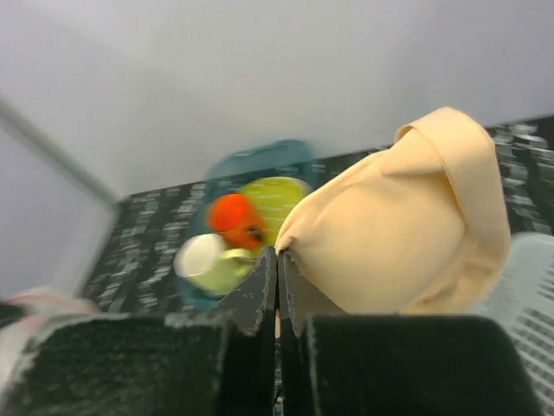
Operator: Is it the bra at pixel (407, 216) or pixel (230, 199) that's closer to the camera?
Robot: The bra at pixel (407, 216).
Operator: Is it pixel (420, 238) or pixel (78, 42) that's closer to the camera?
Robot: Pixel (420, 238).
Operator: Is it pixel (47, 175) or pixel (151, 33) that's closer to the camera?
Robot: Pixel (151, 33).
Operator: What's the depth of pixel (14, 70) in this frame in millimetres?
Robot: About 680 mm.
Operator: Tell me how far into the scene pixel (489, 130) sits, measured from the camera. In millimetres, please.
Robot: About 634 mm.
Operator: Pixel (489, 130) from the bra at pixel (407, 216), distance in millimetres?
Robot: About 610 mm.
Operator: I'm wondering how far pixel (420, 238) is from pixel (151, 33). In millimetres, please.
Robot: About 601 mm.
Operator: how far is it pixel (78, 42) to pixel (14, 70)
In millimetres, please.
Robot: About 189 mm.
